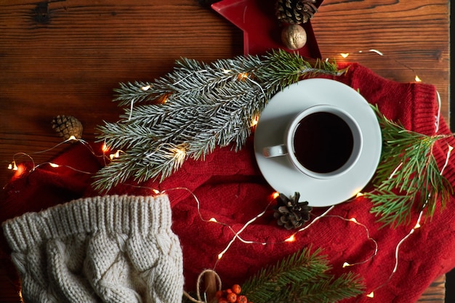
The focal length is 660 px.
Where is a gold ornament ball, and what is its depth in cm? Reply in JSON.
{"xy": [294, 36], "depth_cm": 77.0}
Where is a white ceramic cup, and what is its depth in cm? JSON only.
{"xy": [320, 142], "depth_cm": 75.3}
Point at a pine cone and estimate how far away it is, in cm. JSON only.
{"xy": [291, 211], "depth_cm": 75.4}
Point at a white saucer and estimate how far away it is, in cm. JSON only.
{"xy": [288, 170], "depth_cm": 76.1}
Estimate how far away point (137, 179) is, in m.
0.751
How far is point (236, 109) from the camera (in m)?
0.746
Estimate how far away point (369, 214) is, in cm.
77.7
